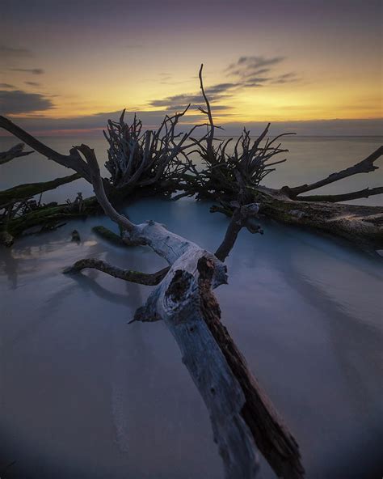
Work out how far the knot in wood at (x=178, y=286) is from the camera's viewpoint. Answer in a sentence.
It's roughly 1.39 m from the lens.
Looking at the bare branch at (x=118, y=272), how wide is it? Tell me briefly.
Best guess: 0.06 m.
